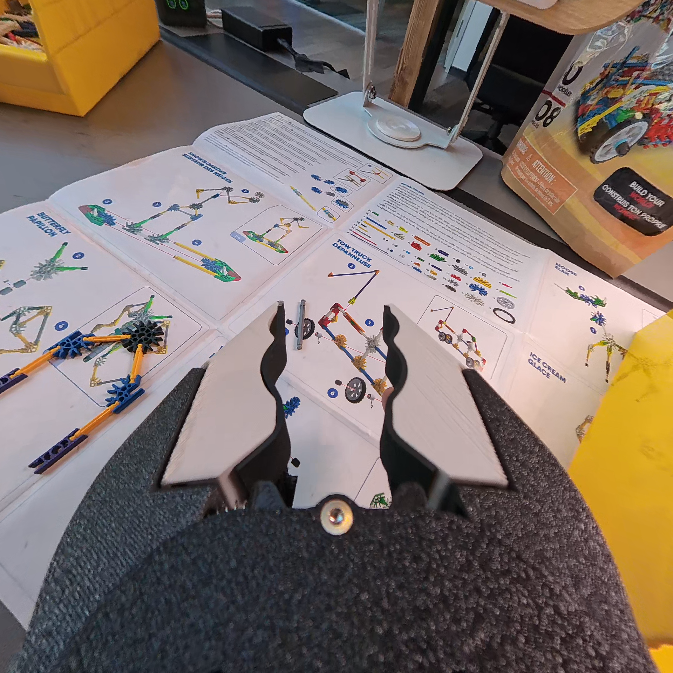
[request] Nearer to camera: the surface at (x=584, y=215), or the surface at (x=541, y=337)? Use a full sentence.
[reply] Between the surface at (x=541, y=337) and the surface at (x=584, y=215), the nearer to the camera turns out to be the surface at (x=541, y=337).
[request] Is the surface at (x=325, y=387) set back farther from the camera than the surface at (x=142, y=558)?
[reply] Yes
[request] How far would I have to move to get from the surface at (x=142, y=558) to the surface at (x=541, y=337) in a straight line? Use a full sentence.
[reply] The 3D distance between the surface at (x=142, y=558) and the surface at (x=541, y=337) comes to 284 mm.
[request] What depth does the camera see the surface at (x=83, y=237) at? Use a full sentence.
[reply] Along the camera's viewing axis, the surface at (x=83, y=237) is 213 mm out.
[request] What's the z-distance of the surface at (x=580, y=8) from the camera? Use a full sentence.
[reply] In this image, the depth of the surface at (x=580, y=8) is roughly 222 mm.
[request] From the camera, how far is the surface at (x=13, y=519)? Use a full sentence.
[reply] The distance from the camera to the surface at (x=13, y=519) is 127 mm.
